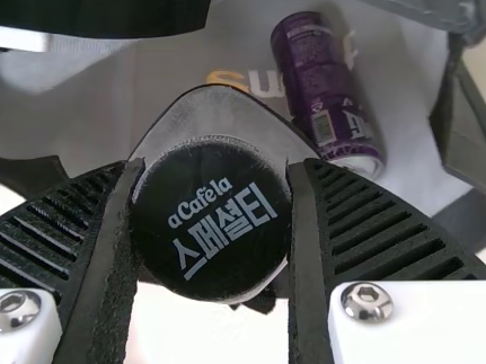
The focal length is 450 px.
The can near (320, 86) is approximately 5.4 cm in width.
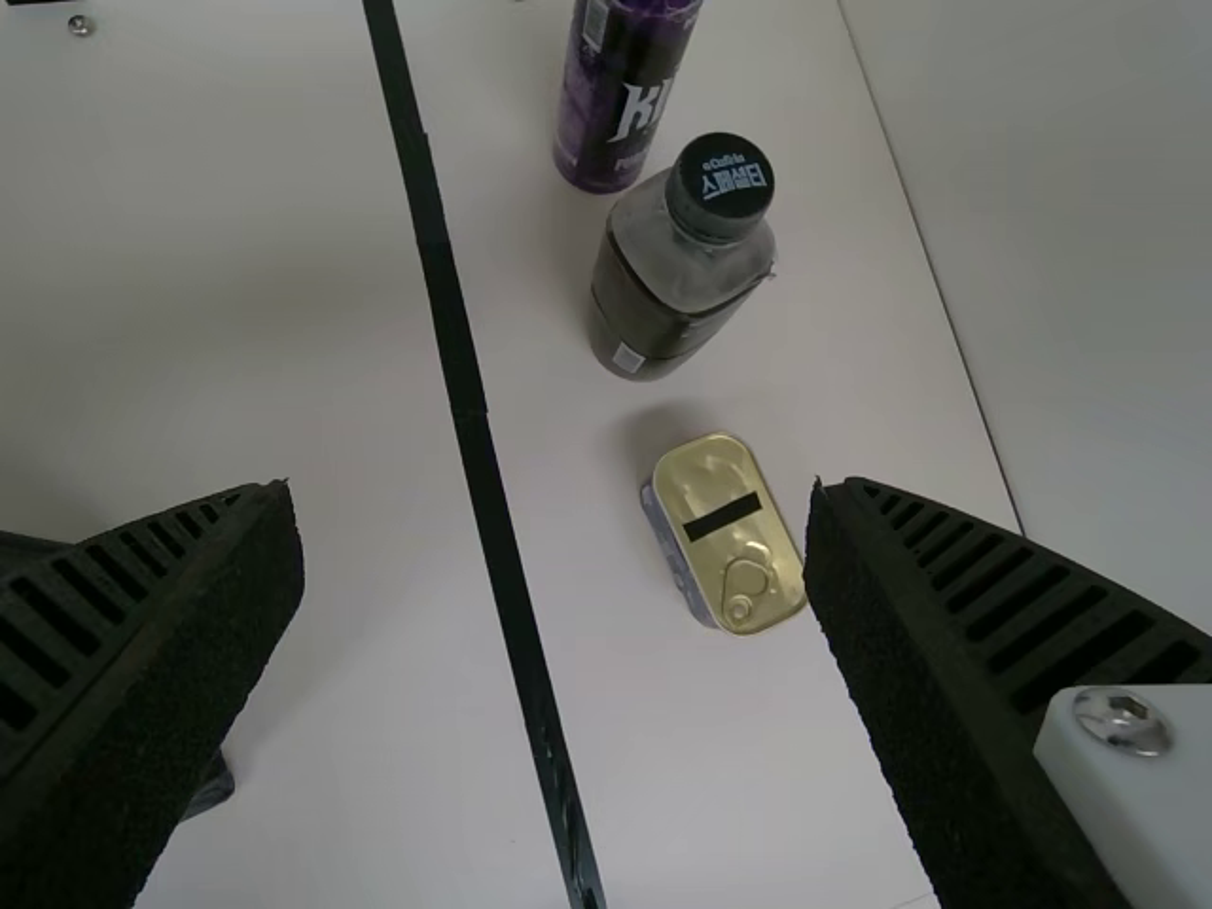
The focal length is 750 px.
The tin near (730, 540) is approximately 6.2 cm in width.
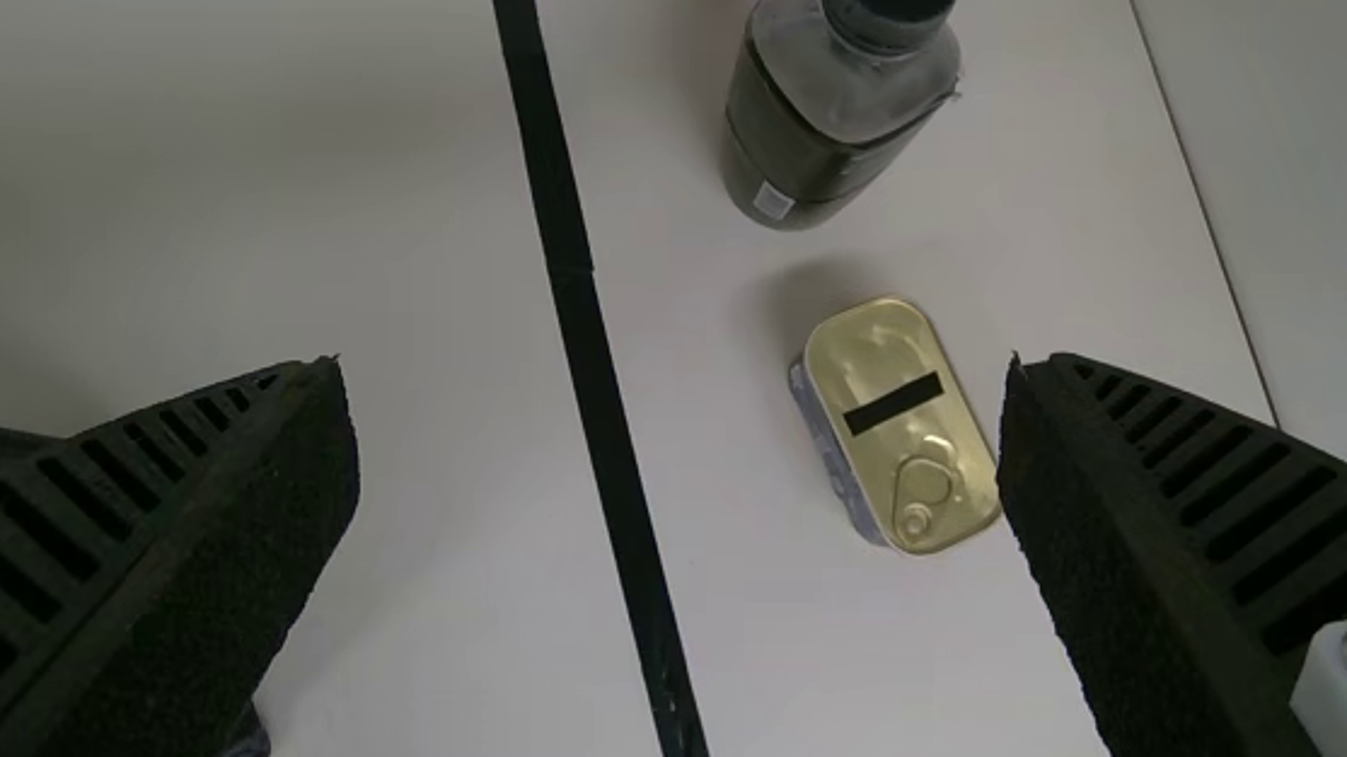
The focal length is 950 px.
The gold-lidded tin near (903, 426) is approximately 6.2 cm in width.
